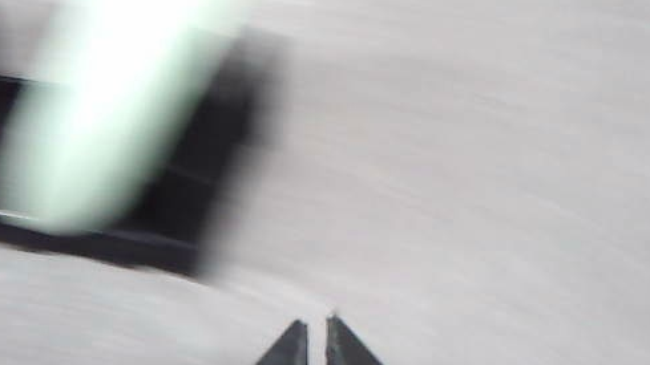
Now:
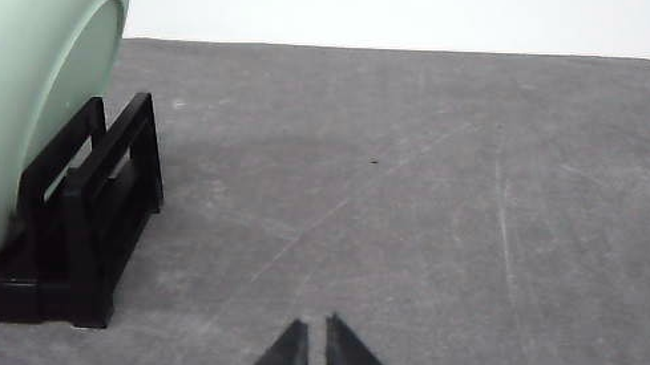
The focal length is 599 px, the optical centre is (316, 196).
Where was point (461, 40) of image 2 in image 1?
out of view
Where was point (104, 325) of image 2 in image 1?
[211, 283]
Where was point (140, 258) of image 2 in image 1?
[243, 203]
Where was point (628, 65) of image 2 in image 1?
out of view
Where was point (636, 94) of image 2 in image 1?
out of view
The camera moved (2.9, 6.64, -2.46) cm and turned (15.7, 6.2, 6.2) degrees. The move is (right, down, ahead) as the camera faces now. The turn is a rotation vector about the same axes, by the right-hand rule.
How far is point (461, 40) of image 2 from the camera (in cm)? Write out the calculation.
In image 1: out of view, so can't triangulate
Depth ≈ 70.6 cm
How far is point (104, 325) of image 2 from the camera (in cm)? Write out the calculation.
In image 1: (211, 283)
Lens distortion: small
Without the rotation = (211, 283) rotated by (-15.7, -6.2, -6.2) degrees = (151, 483)
Disparity in y = 483 − 325 = 158 px
Pixels from centre = 483 − 196 = 287 px
Depth = (focal length × move down − pixels from centre × move ahead) / disparity = (599 × 6.64 − 287 × (-2.46)) / 158 = (3977.36 − (-706.02)) / 158 = 4683.38 / 158 = 29.6 cm
